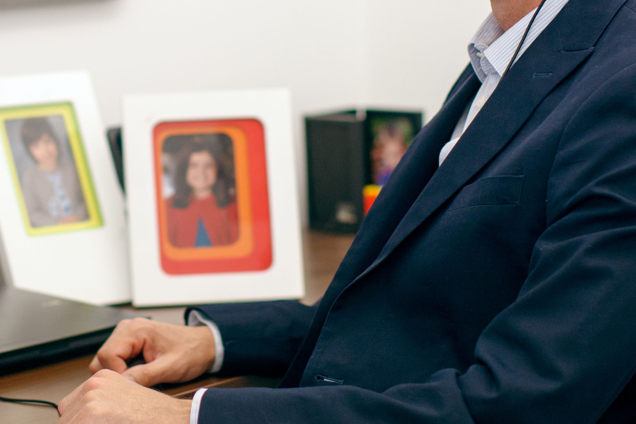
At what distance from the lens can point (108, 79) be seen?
85.3 inches

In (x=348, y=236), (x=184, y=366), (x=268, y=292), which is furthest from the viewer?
(x=348, y=236)

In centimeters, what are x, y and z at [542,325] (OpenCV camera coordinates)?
(18, 9, 110)

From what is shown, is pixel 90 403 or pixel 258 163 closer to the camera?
pixel 90 403

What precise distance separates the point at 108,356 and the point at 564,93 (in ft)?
1.82

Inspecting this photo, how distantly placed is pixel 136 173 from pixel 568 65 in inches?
31.7

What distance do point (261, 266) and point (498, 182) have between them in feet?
2.47

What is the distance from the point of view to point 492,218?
1248 millimetres

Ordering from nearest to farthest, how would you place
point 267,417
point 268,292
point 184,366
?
point 267,417, point 184,366, point 268,292

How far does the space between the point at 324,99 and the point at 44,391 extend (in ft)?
4.19

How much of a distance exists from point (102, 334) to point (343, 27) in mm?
1204

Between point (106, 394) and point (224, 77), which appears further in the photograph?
point (224, 77)

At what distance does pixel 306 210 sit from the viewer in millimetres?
2483

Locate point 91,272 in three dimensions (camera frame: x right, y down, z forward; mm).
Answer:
(-331, 89, 1893)

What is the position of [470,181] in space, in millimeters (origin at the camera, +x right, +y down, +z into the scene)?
(146, -30, 1287)

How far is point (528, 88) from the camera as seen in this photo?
1.30 m

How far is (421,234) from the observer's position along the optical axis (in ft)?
4.30

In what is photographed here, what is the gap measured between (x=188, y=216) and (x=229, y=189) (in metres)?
0.08

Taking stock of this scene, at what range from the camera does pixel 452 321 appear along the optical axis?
4.21 ft

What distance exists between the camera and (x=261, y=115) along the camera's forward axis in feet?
6.55

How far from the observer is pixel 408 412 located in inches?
43.1

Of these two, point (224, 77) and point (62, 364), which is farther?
point (224, 77)

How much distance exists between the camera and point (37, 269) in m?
1.84
